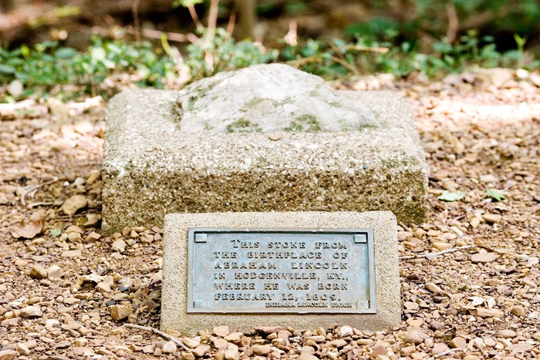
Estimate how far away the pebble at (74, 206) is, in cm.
411.3
